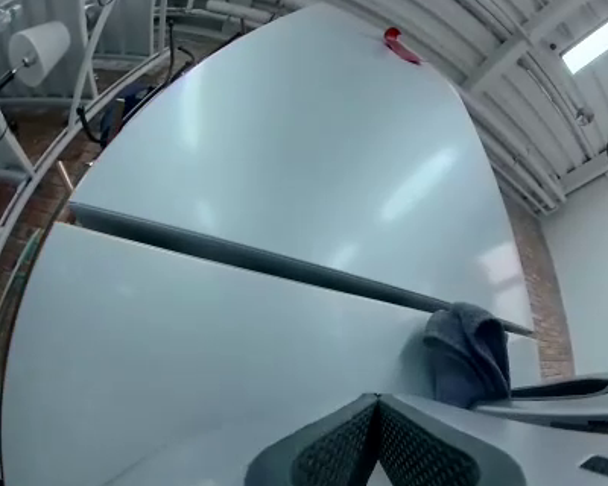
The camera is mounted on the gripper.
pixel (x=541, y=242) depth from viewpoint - 177.8 cm.
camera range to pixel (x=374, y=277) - 15.5 cm.
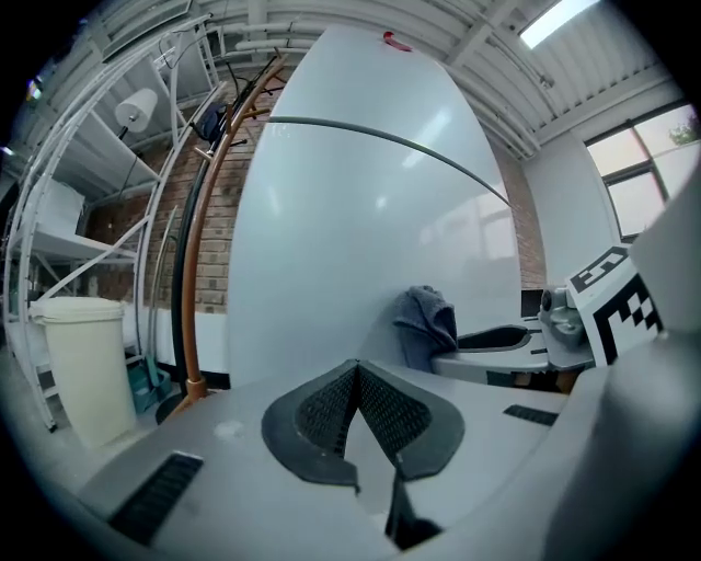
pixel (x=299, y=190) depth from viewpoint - 15.5 cm.
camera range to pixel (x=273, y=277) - 14.1 cm.
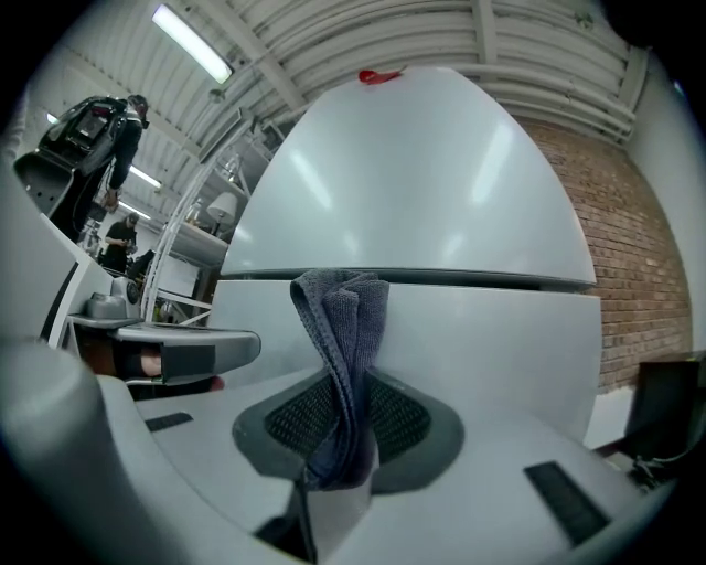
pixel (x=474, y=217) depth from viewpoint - 12.8 cm.
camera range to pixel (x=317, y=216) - 19.6 cm.
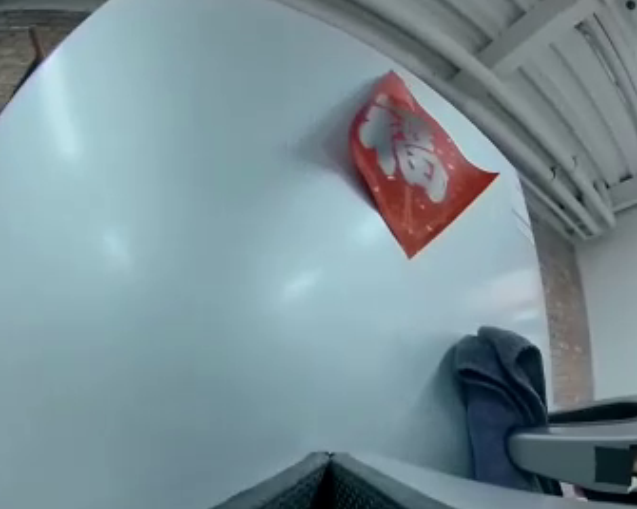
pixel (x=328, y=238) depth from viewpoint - 16.5 cm.
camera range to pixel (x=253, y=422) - 11.1 cm.
